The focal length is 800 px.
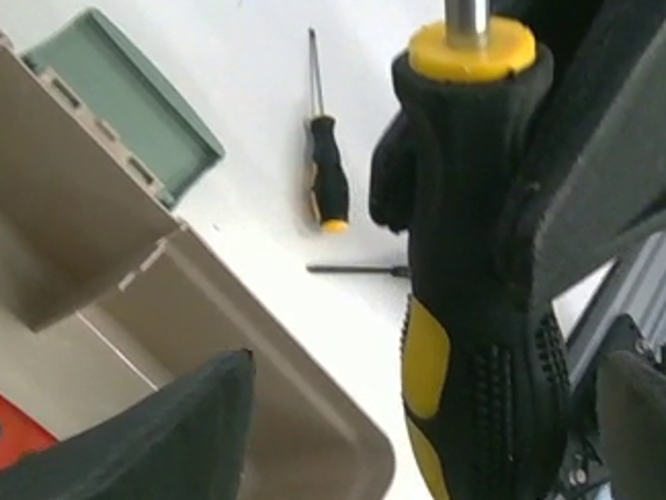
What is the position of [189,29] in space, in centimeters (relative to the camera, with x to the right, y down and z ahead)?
(-8.9, -14.0, 52.4)

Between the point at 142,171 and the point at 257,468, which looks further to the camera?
the point at 257,468

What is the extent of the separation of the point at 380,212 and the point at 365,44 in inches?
21.45

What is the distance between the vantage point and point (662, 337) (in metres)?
0.784

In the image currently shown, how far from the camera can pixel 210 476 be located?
0.405ft

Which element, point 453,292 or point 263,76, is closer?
point 453,292

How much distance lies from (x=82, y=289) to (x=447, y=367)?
0.331 m

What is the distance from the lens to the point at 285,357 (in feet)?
1.291

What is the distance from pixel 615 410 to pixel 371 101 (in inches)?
19.92

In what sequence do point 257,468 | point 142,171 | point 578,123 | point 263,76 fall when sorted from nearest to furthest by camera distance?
point 578,123 → point 142,171 → point 257,468 → point 263,76

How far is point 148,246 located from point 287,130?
209 mm

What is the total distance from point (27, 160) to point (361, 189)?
0.848 feet

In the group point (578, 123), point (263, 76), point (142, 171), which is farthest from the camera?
point (263, 76)

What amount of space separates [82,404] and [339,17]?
0.343 m

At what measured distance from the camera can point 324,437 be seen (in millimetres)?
418

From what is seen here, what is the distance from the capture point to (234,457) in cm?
13.8

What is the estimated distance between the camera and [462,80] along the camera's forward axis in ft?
0.271

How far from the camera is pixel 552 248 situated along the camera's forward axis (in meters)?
0.090

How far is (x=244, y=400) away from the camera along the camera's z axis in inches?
5.76

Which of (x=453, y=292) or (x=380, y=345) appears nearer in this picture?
(x=453, y=292)

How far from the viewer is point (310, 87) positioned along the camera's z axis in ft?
1.887

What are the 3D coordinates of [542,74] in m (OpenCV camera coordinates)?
(0.023, -0.019, 0.084)

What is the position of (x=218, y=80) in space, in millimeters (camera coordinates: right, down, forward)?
(-72, -109, 527)
